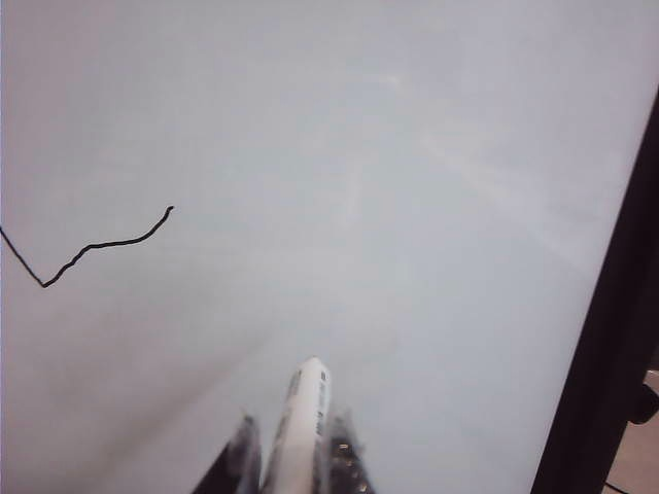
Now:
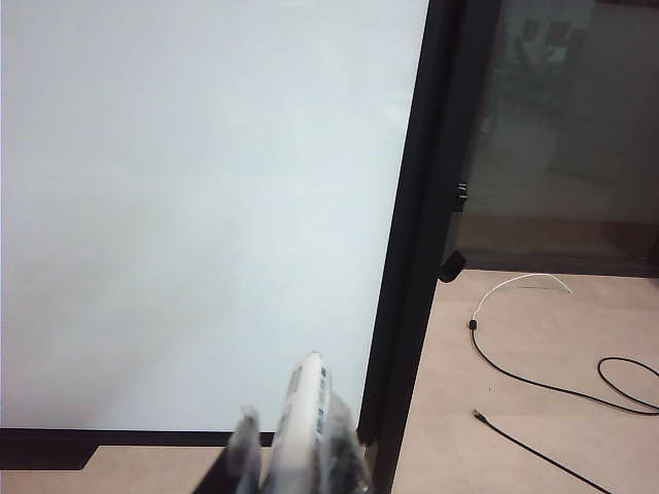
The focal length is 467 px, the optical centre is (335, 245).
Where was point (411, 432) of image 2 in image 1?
out of view
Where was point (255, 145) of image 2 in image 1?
[433, 260]
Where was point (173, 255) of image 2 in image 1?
[329, 367]
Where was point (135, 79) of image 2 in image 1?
[321, 192]
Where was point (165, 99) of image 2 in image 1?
[348, 211]
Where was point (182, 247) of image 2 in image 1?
[340, 359]
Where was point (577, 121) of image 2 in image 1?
out of view
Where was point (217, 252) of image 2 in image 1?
[376, 368]
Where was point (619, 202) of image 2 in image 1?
out of view
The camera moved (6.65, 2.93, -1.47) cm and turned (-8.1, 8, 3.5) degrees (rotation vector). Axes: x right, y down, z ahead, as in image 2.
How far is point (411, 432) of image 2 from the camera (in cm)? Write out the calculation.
Same point in image 1: out of view, so can't triangulate
Estimated depth: about 125.6 cm
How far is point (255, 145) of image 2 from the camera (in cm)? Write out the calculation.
Same point in image 1: (433, 260)
Lens distortion: small
Corrected for the turn = (433, 260) rotated by (8.1, -8, -3.5) degrees = (365, 190)
Parallax in x = 365 - 255 = 110 px
Pixels from centre = 365 - 335 = 30 px
Depth = (focal length * move right - pixels from centre * move ahead) / parallax = (467 * 6.65 - 30 * (-1.47)) / 110 = (3105.55 - (-44.1)) / 110 = 3149.65 / 110 = 28.6 cm
